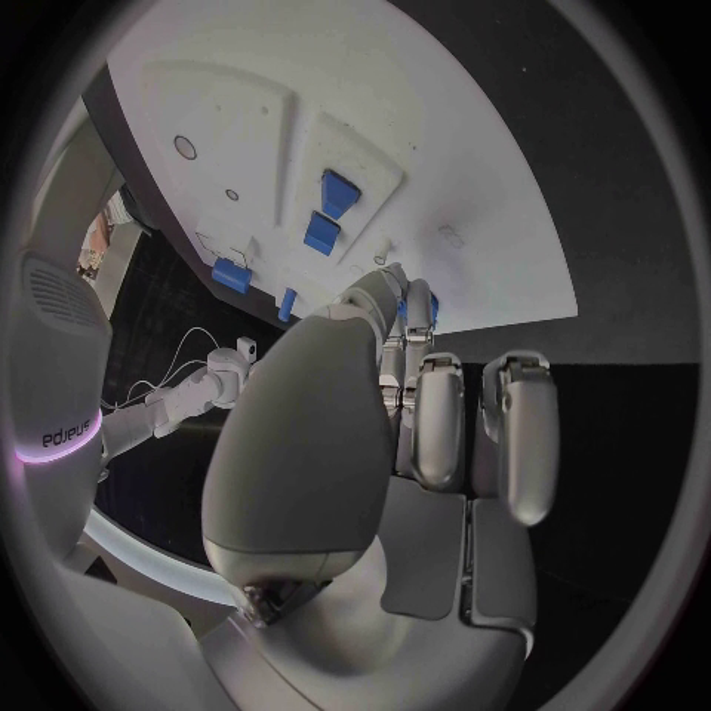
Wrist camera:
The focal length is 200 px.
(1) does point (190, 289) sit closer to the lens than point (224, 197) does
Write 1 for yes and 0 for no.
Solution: 0
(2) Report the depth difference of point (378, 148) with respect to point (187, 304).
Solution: -1.01 m
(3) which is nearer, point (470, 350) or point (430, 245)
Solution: Point (430, 245)
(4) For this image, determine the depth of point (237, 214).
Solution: 0.15 m
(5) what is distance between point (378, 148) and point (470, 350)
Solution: 0.24 m
